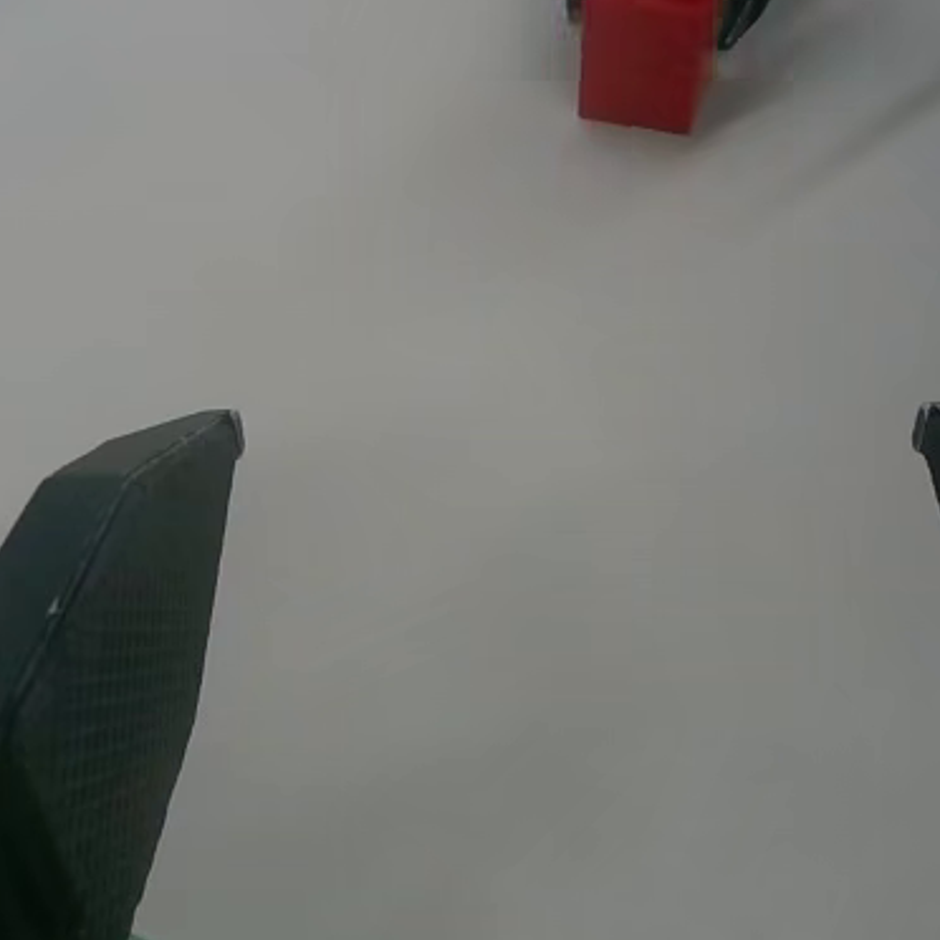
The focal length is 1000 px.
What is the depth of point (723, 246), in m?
0.222
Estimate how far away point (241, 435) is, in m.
0.102
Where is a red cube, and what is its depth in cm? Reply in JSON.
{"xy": [650, 24], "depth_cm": 23.6}
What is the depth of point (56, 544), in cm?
6.8
